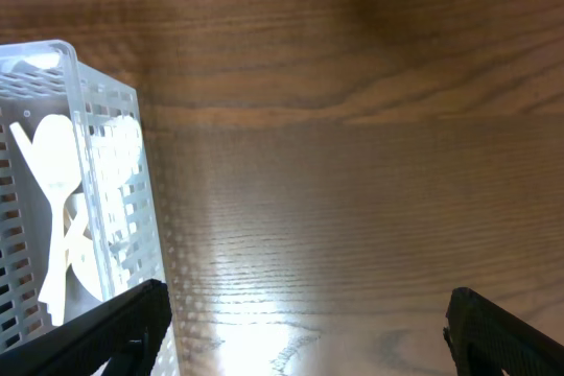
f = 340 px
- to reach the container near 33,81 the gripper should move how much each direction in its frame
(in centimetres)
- 17.8 cm left, then 4.3 cm up, then 15.3 cm forward.
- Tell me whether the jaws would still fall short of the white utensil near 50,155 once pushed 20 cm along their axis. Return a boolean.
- False
